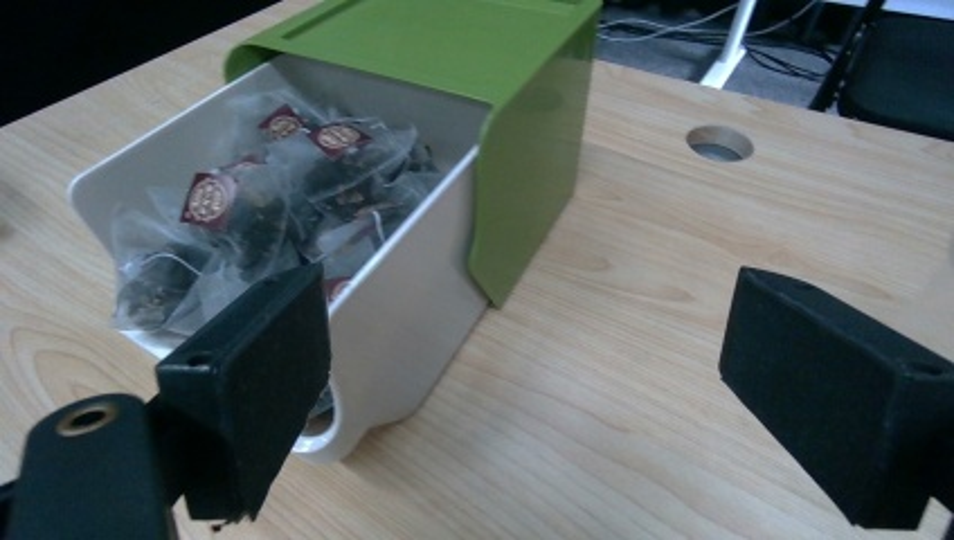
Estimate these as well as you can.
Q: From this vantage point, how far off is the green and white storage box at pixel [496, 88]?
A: 19.5 cm
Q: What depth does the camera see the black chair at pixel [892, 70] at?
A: 77.0 cm
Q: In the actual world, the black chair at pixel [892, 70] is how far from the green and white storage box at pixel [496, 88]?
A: 90.2 cm
